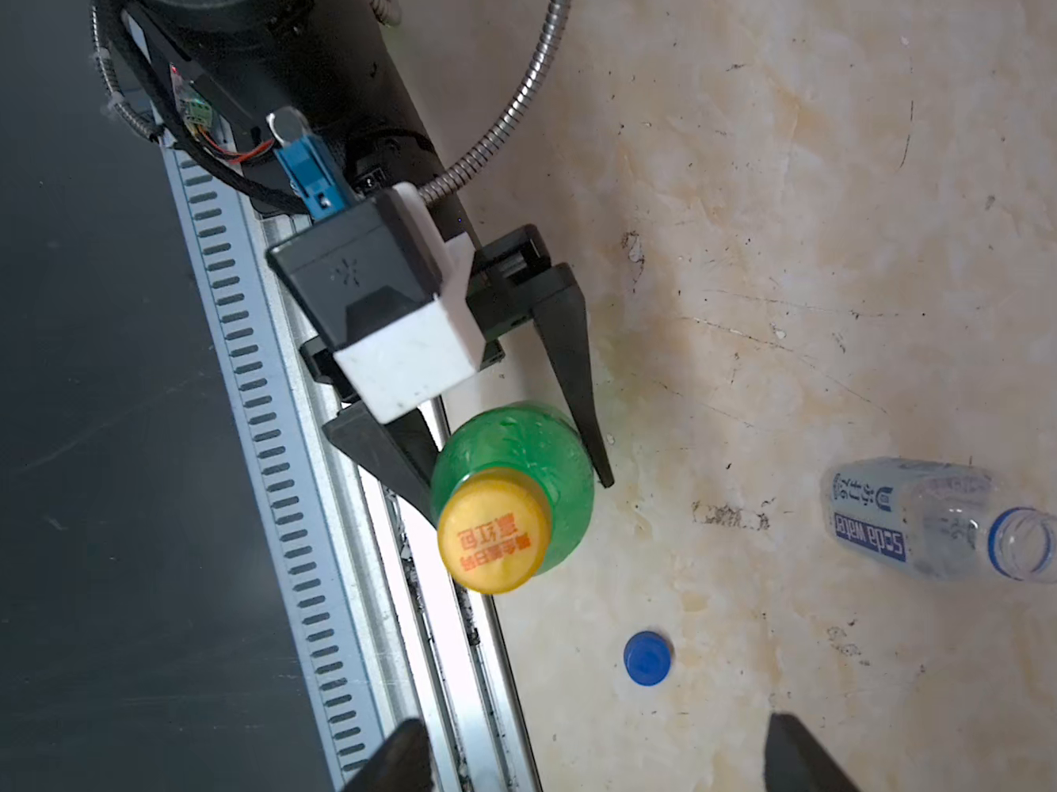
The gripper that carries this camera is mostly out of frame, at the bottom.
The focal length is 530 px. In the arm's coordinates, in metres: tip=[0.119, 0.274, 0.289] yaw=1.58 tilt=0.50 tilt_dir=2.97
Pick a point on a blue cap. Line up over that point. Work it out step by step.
Blue cap: at (647, 658)
Where the gripper would land: (563, 542)
Error right in the picture ≈ 0.058 m
Error up in the picture ≈ -0.074 m
Picture right, in the arm's axes = (cos(yaw), sin(yaw)) = (cos(1.58), sin(1.58)) = (-0.009, 1.000)
Picture up, in the arm's axes = (-sin(yaw), cos(yaw)) = (-1.000, -0.009)
Move = error right × picture right + error up × picture up = 0.058 × (-0.009, 1.000) + (-0.074) × (-1.000, -0.009) = (0.073, 0.059) m
Target = tip + move = (0.119, 0.274) + (0.073, 0.059) = (0.192, 0.333) m
Length of the move = √(0.073² + 0.059²) = 0.094 m
Lined up already (within 0.02 m)? 0.094 ≥ 0.02, so no
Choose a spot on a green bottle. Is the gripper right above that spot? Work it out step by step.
Green bottle: at (550, 455)
Where the gripper would land: (563, 542)
Error right in the picture ≈ -0.011 m
Error up in the picture ≈ 0.053 m
Picture right, in the arm's axes = (cos(yaw), sin(yaw)) = (cos(1.58), sin(1.58)) = (-0.009, 1.000)
Picture up, in the arm's axes = (-sin(yaw), cos(yaw)) = (-1.000, -0.009)
Move = error right × picture right + error up × picture up = -0.011 × (-0.009, 1.000) + 0.053 × (-1.000, -0.009) = (-0.053, -0.011) m
Target = tip + move = (0.119, 0.274) + (-0.053, -0.011) = (0.066, 0.263) m
Length of the move = √((-0.053)² + (-0.011)²) = 0.054 m
Lined up (within 0.02 m)? 0.054 ≥ 0.02, so no
